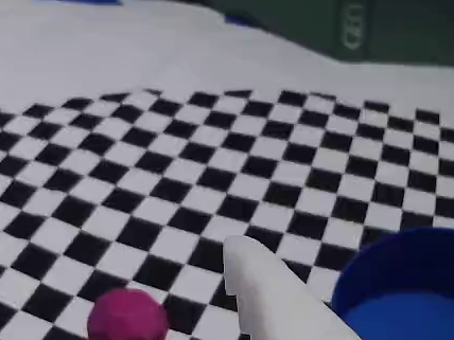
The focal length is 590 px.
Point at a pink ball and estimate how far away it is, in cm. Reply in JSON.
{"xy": [126, 321], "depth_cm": 22.2}
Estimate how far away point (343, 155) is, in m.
0.353
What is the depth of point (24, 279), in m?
0.279
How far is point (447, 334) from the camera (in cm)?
23.5
